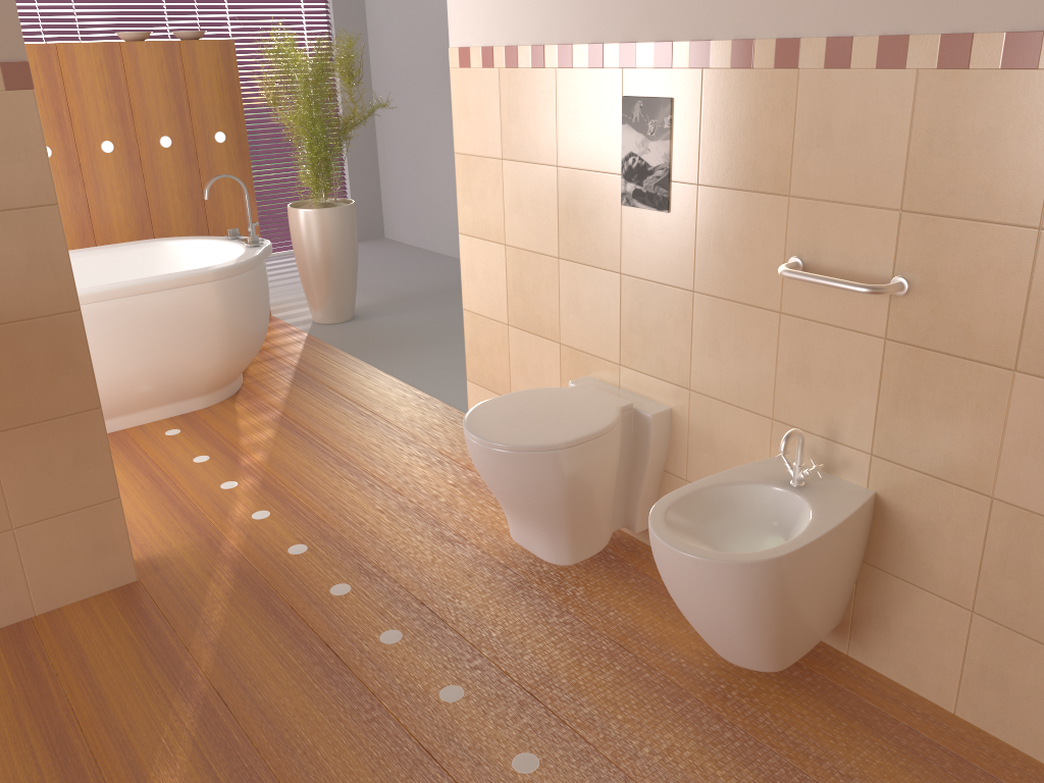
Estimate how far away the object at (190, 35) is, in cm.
460.4
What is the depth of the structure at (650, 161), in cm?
230.4
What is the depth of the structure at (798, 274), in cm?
190.8
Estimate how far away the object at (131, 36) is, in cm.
445.1
